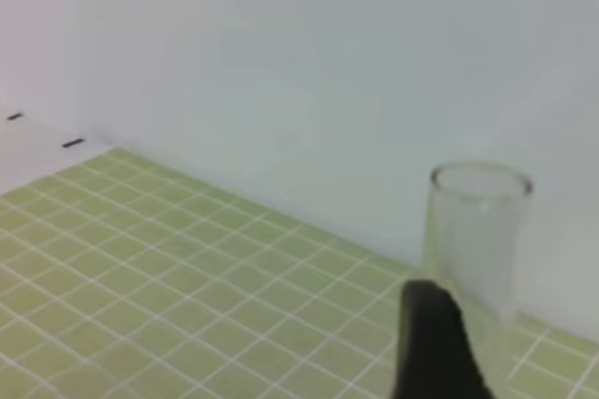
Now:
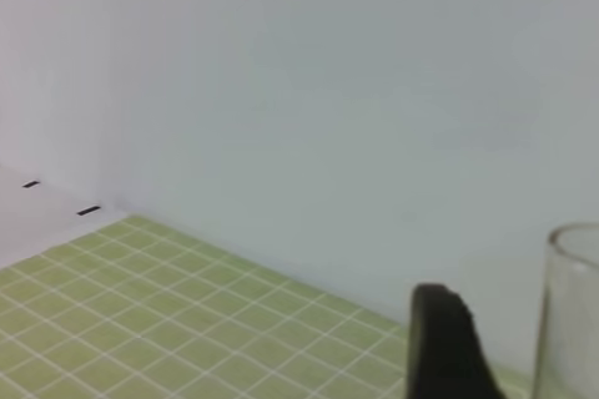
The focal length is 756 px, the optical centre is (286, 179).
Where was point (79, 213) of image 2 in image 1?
[63, 146]
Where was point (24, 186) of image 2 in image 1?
[7, 118]
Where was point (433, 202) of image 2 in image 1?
[406, 136]
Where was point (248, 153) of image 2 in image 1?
[229, 88]
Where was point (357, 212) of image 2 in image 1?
[333, 146]
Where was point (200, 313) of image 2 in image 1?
[182, 242]
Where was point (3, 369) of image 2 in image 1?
out of view
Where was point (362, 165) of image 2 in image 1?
[339, 100]
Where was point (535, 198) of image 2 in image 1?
[502, 133]
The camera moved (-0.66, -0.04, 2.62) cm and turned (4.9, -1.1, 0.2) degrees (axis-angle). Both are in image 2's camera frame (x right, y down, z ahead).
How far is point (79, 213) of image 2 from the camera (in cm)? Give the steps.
Same point in image 1: (63, 146)
Lens distortion: small
With the camera's turn undone = (63, 146) rotated by (-4.9, 1.1, -0.2) degrees = (79, 211)
Parallax in y = 211 - 213 = -2 px, too small to triangulate
Estimated depth ≈ 104.2 cm
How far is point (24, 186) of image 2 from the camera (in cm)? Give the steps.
Same point in image 1: (7, 118)
Lens distortion: small
With the camera's turn undone = (7, 118) rotated by (-4.9, 1.1, -0.2) degrees = (24, 184)
Parallax in y = 184 - 186 = -2 px, too small to triangulate
Estimated depth ≈ 113.5 cm
